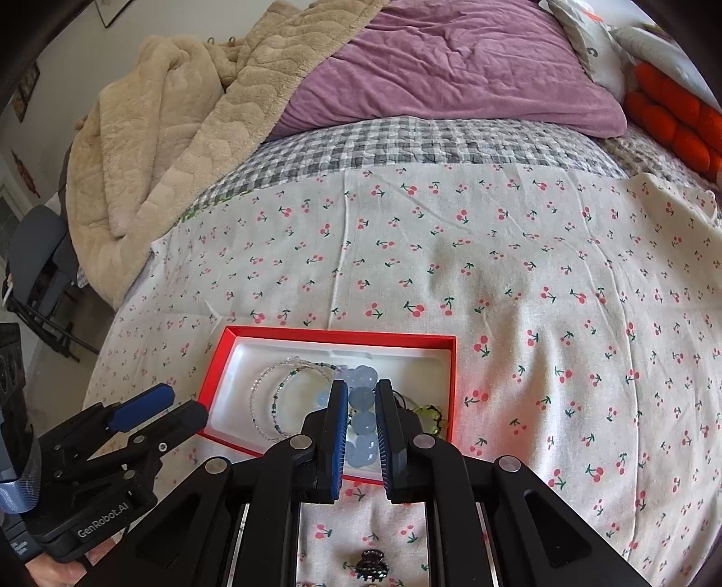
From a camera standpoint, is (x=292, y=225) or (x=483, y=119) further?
(x=483, y=119)

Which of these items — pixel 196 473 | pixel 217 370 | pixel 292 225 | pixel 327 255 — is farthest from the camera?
pixel 292 225

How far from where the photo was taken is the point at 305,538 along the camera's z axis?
0.157 m

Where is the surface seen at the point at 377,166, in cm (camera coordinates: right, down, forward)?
(1.8, -18.1, 29.9)

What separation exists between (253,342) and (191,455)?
0.440 feet

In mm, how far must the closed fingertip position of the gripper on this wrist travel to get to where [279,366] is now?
96

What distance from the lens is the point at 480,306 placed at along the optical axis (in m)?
0.219

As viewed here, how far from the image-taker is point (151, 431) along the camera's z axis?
10.4 cm

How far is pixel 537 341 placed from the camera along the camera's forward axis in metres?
0.190

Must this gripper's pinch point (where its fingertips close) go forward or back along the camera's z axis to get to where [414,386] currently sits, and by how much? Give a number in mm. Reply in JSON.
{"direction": "forward", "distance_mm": 40}

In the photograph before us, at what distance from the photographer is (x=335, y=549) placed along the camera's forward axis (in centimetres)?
15.0

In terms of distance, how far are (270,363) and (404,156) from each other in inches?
11.58

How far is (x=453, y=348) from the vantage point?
6.39 inches

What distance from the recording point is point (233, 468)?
2.65 inches

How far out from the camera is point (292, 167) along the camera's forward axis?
13.92 inches

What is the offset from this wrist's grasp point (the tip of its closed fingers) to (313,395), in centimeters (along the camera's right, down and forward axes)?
(-3.4, 1.6, 5.3)

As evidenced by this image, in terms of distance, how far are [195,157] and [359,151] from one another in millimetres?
385

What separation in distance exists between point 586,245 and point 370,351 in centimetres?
24.8

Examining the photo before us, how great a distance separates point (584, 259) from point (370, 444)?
254 millimetres

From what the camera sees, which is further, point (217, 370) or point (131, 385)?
point (131, 385)

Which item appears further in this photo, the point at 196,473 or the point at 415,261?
the point at 415,261

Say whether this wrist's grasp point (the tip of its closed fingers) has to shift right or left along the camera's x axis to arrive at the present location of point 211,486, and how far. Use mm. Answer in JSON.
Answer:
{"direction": "left", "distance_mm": 42}

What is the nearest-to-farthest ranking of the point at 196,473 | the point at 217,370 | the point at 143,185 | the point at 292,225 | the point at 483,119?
the point at 196,473
the point at 217,370
the point at 292,225
the point at 483,119
the point at 143,185

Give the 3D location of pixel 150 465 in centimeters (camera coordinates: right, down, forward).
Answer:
(-10.1, 7.0, 8.9)

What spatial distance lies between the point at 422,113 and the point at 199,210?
1.410 feet

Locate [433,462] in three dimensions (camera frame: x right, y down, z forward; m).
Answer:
(0.020, 0.040, 0.069)

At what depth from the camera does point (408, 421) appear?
0.305 ft
